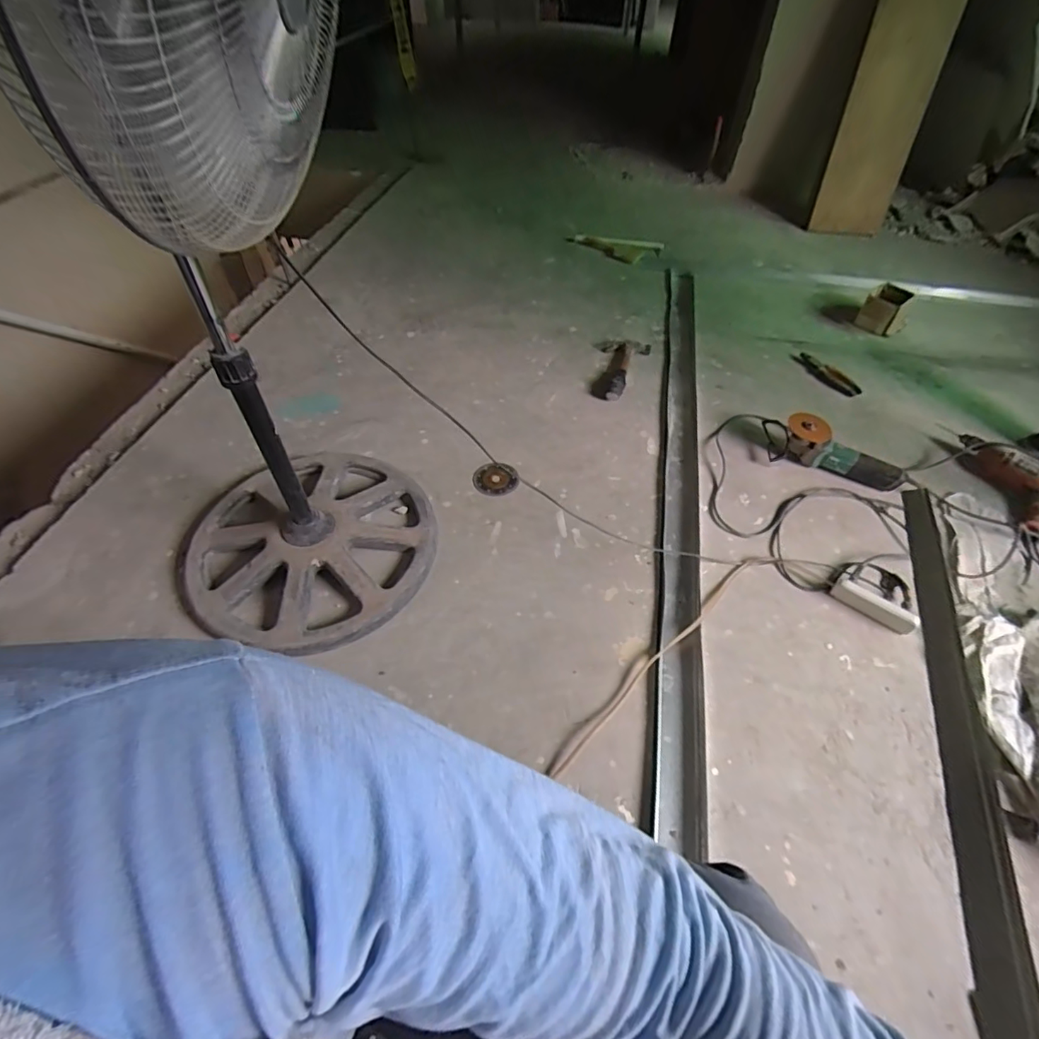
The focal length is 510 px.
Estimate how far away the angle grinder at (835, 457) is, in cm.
120.8
